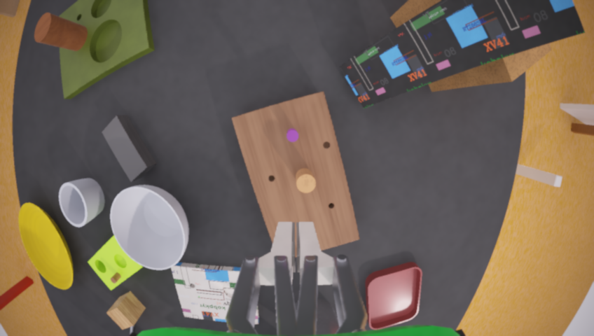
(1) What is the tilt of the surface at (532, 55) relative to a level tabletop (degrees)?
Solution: 0°
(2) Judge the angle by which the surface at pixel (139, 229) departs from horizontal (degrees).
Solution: 54°
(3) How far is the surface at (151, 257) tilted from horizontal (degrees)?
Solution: 74°
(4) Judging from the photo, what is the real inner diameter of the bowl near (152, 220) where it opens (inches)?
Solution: 3.2 inches
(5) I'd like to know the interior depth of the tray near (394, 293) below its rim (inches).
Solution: 0.4 inches
